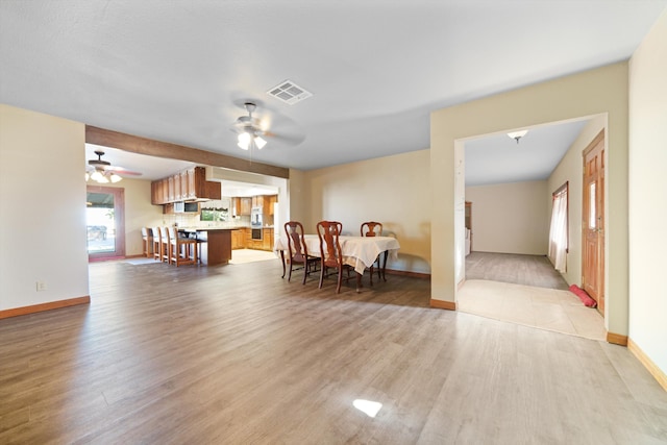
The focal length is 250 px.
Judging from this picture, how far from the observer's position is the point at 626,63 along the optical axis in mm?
2076

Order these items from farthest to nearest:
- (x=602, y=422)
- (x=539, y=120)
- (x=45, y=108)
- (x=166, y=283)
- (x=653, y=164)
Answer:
(x=166, y=283), (x=45, y=108), (x=539, y=120), (x=653, y=164), (x=602, y=422)

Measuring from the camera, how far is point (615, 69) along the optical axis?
2113 mm

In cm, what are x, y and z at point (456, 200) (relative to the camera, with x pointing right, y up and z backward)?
(149, 26, -304)

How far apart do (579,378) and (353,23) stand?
280 cm

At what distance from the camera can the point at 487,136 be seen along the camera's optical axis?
2.73 m

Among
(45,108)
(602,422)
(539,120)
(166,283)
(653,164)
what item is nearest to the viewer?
(602,422)

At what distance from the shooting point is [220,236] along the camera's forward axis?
645 centimetres

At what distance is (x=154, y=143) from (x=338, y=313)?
12.9 feet

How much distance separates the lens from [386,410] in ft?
4.60

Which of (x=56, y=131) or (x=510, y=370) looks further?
(x=56, y=131)

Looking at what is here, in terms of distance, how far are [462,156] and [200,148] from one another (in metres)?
4.36

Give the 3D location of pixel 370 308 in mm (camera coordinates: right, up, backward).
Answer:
(447, -1045, -3031)

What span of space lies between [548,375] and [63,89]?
480 centimetres

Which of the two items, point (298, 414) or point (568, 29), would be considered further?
point (568, 29)

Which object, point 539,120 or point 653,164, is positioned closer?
point 653,164

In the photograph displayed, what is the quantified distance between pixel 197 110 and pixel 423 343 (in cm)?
348

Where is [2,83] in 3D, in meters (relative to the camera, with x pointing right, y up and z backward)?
(-3.13, 1.31, -2.37)

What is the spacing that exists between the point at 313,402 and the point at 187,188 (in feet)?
20.8

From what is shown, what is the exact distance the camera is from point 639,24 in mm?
1700

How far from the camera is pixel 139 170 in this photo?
6.37m

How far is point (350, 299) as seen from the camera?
11.1 feet

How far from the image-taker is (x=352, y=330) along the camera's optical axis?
2424mm
